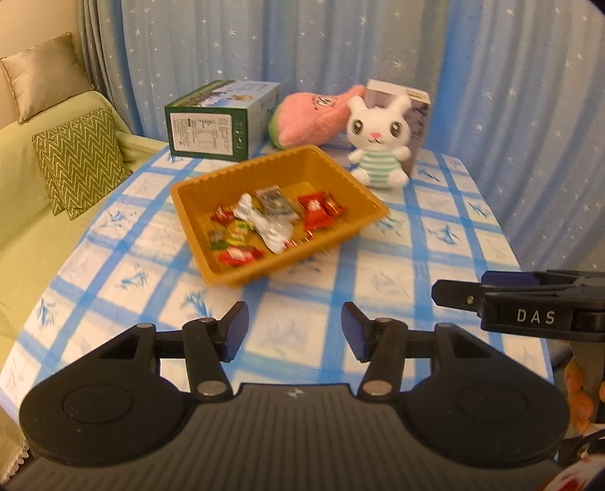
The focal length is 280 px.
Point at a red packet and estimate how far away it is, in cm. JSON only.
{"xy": [314, 212], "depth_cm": 44.2}
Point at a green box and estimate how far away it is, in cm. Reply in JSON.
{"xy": [212, 132], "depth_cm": 55.8}
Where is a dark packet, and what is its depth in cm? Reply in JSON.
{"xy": [276, 200], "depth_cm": 46.0}
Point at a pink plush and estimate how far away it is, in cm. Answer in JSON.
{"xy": [314, 113], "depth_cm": 57.6}
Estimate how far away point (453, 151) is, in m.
0.72
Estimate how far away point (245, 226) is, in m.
0.43
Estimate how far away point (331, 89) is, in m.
0.77
